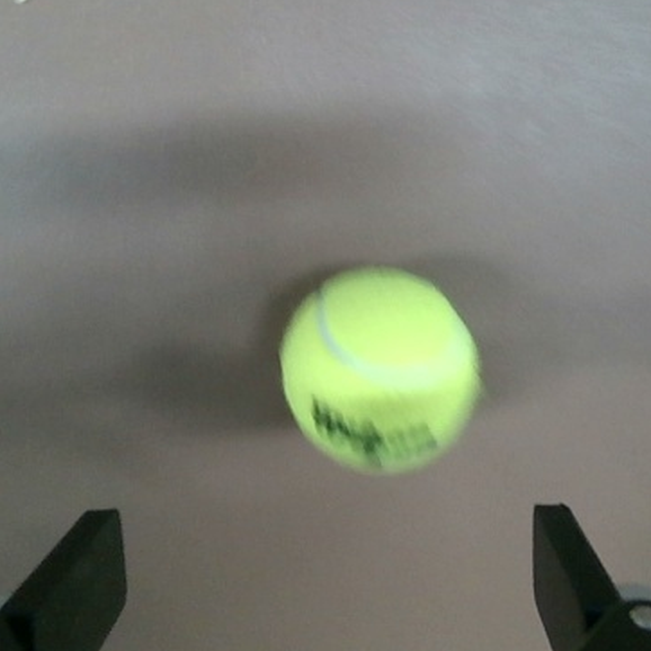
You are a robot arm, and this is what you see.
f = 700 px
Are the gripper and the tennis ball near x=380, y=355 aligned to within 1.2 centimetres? no
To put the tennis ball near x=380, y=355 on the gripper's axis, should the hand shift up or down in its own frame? up
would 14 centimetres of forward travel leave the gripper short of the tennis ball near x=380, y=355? no
